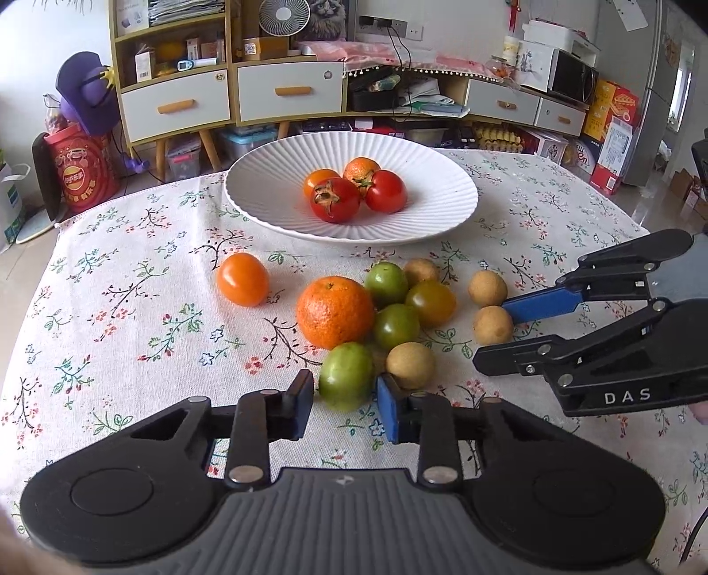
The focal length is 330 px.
If the robot picked up the yellow tomato @ (430, 303), it would carry it to the orange tomato @ (243, 278) by moving it to the left in the frame.
The way the green tomato @ (346, 376) must go, vertically in the frame, to land at the orange tomato @ (243, 278) is up.
The translation of the yellow tomato @ (430, 303) that puts it where the green tomato @ (346, 376) is, in camera coordinates, is 0.05m left, 0.03m down and 0.04m back.
